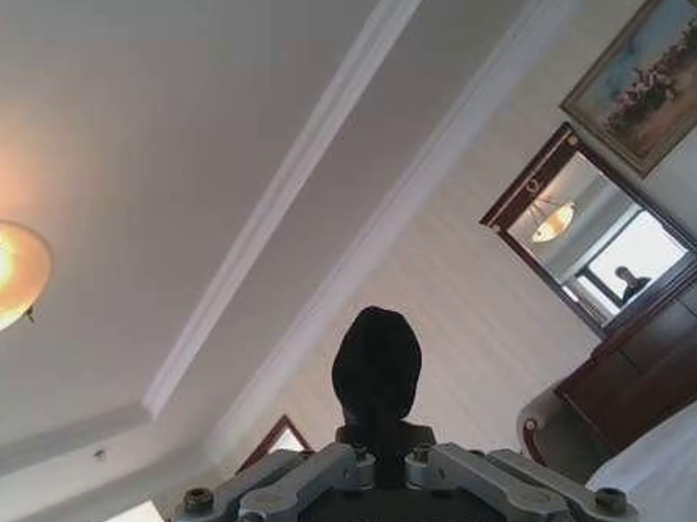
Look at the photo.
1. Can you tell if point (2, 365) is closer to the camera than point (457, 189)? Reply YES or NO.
YES
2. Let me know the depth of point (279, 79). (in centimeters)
269 cm
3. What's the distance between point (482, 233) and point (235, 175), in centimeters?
156 cm
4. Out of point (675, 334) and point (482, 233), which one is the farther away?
Point (482, 233)
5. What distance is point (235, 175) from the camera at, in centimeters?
297 cm
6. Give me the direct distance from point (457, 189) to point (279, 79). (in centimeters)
151 cm
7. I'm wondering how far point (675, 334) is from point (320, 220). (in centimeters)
196 cm
